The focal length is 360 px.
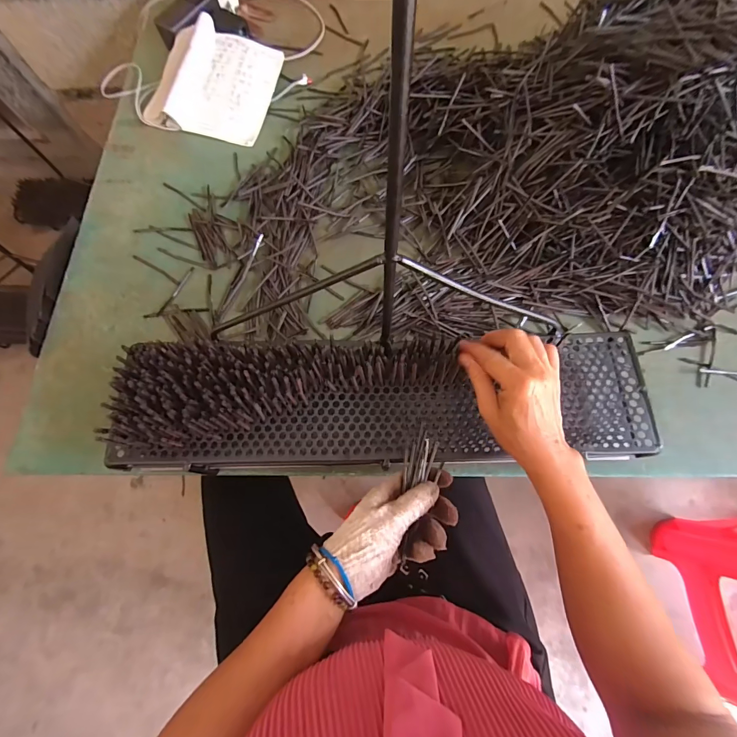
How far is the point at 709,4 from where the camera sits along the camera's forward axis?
46.2 centimetres

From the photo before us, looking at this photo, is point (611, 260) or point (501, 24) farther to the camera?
point (501, 24)

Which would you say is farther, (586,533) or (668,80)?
(668,80)

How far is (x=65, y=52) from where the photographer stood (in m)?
1.01

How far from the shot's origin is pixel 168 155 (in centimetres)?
65.8

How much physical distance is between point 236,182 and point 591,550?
2.313ft

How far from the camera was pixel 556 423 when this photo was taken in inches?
12.86

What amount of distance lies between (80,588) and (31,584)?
15.5cm

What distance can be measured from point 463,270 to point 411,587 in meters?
0.45

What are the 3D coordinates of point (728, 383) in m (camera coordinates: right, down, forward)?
(0.498, 0.021, 0.503)

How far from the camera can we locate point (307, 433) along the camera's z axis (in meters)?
0.41

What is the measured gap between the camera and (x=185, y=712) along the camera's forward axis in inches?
11.30

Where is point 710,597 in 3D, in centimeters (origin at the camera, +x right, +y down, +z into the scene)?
(77.6, 51.9, 82.7)

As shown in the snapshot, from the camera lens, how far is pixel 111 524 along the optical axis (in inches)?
39.69

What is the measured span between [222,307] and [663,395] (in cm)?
63.3

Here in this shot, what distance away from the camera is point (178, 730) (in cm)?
27.9

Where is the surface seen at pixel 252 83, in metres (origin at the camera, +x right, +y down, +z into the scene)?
(-0.216, -0.530, 0.676)

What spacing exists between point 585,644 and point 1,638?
4.654 feet

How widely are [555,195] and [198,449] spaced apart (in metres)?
0.59

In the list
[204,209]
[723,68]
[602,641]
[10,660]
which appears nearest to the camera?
[602,641]

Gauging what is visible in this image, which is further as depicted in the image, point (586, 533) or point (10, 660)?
point (10, 660)

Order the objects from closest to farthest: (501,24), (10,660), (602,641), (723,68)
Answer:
(602,641)
(723,68)
(501,24)
(10,660)

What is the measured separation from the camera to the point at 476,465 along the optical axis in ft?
1.54
